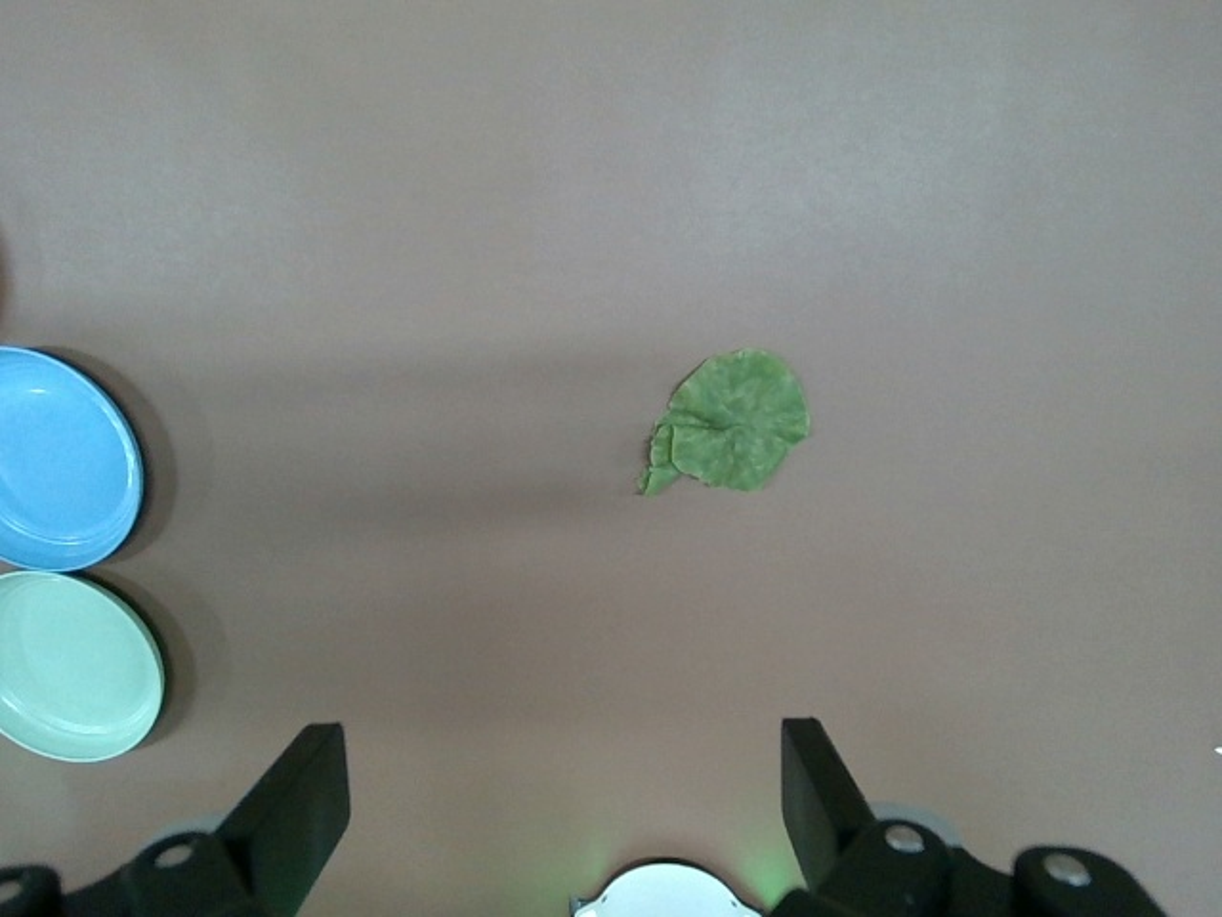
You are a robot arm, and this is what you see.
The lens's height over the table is 0.579 m.
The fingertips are 0.438 m off the table.
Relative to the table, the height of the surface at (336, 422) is 0.000 m.
